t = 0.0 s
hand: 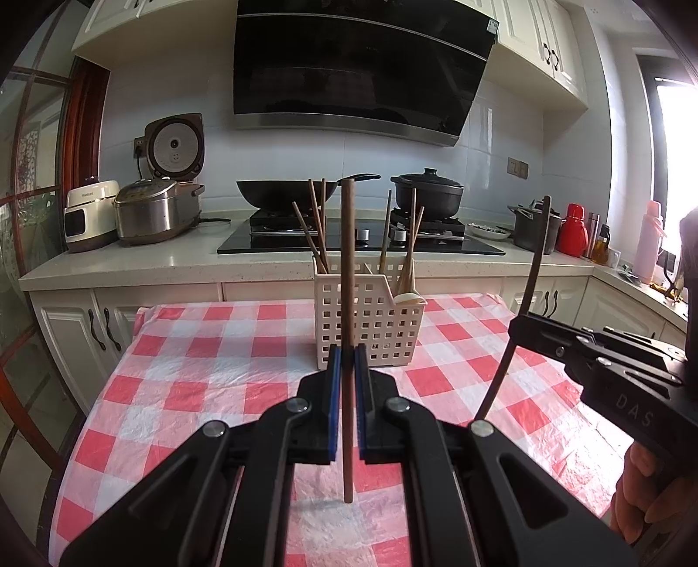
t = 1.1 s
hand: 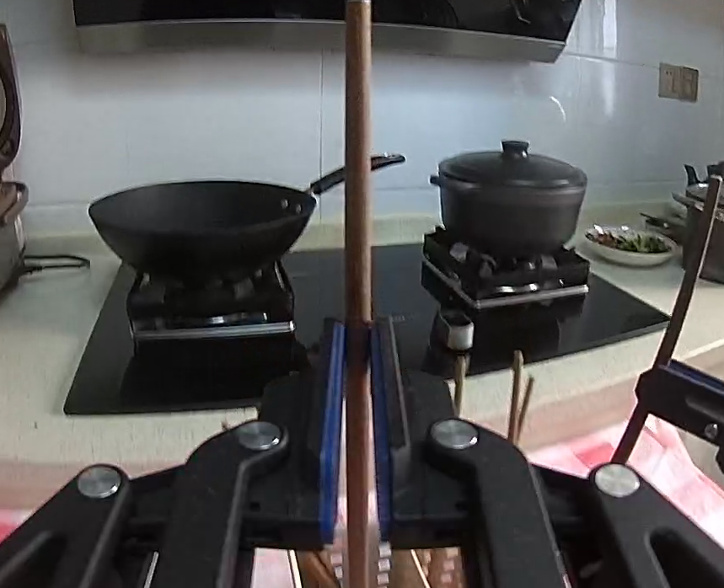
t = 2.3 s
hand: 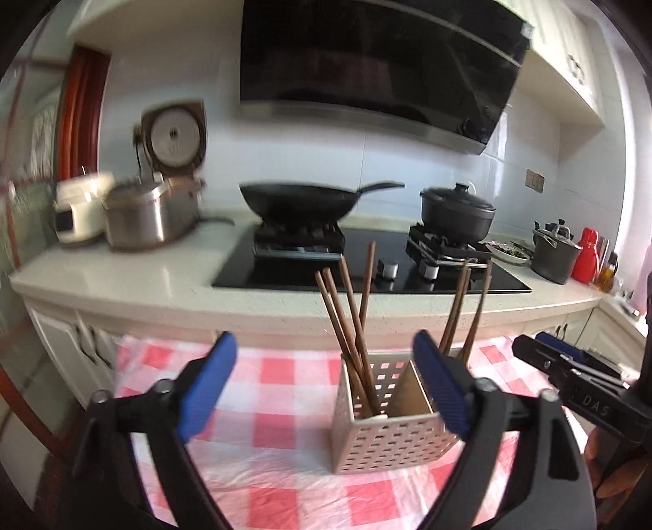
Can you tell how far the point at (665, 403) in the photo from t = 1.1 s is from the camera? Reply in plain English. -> The camera sees the point at (665, 403) in the photo from t = 1.1 s at a depth of 16.7 centimeters.
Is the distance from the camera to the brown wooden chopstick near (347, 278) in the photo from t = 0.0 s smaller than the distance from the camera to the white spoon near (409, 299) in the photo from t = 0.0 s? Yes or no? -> yes
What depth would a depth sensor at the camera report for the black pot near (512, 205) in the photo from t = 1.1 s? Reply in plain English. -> Seen from the camera, the black pot near (512, 205) in the photo from t = 1.1 s lies at a depth of 68.6 centimeters.
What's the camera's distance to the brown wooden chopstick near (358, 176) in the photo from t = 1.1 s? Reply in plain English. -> The camera is separated from the brown wooden chopstick near (358, 176) in the photo from t = 1.1 s by 11.5 centimeters.
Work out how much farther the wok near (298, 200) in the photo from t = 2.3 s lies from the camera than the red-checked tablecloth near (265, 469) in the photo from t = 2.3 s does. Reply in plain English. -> Measured from the camera, the wok near (298, 200) in the photo from t = 2.3 s sits behind the red-checked tablecloth near (265, 469) in the photo from t = 2.3 s by 27.3 centimeters.
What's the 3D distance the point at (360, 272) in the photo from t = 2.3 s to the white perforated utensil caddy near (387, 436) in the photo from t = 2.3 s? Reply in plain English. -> The vector from the point at (360, 272) in the photo from t = 2.3 s to the white perforated utensil caddy near (387, 436) in the photo from t = 2.3 s has a length of 38.8 centimeters.
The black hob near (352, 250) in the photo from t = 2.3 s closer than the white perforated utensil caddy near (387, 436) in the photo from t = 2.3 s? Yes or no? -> no
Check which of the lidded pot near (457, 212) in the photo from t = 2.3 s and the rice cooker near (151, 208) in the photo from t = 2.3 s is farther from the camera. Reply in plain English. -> For the lidded pot near (457, 212) in the photo from t = 2.3 s versus the rice cooker near (151, 208) in the photo from t = 2.3 s, the deeper object is the lidded pot.
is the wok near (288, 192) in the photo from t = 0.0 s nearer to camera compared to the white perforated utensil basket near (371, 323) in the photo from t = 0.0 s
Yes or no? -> no
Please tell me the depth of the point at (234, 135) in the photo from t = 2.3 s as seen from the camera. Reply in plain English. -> The distance between the camera and the point at (234, 135) in the photo from t = 2.3 s comes out to 76.7 centimeters.
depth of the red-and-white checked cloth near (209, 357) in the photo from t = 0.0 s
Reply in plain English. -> From where the picture was taken, the red-and-white checked cloth near (209, 357) in the photo from t = 0.0 s is about 37.0 centimeters away.
